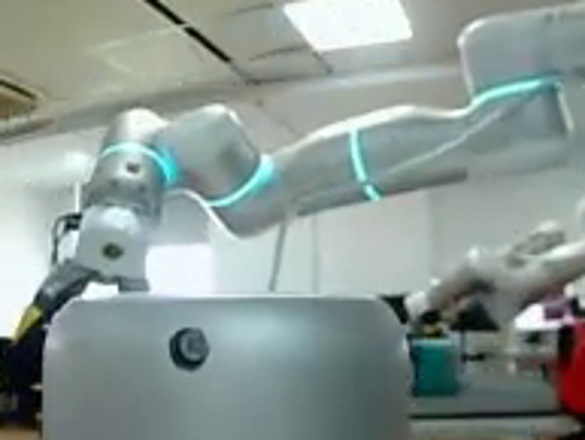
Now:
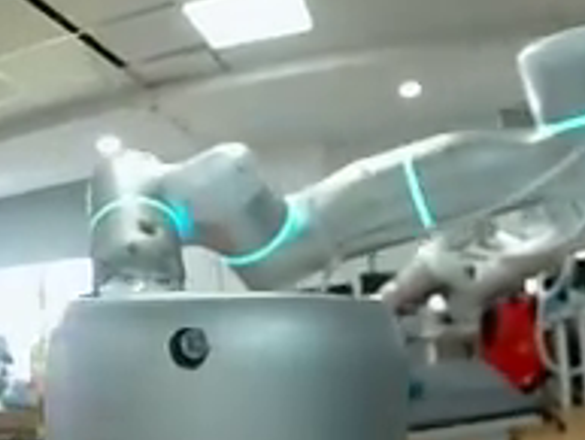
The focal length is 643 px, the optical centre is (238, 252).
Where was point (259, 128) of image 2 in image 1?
hidden
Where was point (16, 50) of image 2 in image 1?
[124, 38]
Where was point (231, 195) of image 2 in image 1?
[208, 145]
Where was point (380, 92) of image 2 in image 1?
hidden
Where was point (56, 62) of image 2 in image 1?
[163, 52]
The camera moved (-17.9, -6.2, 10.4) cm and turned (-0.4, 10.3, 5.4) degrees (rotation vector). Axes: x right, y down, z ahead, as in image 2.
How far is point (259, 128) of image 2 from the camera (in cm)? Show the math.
Match in image 1: hidden, so can't triangulate
Estimated depth ≈ 496.1 cm
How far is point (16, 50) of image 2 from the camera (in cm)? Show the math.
Match in image 1: (124, 38)
Lens distortion: too large to triangulate
Estimated depth ≈ 328.3 cm
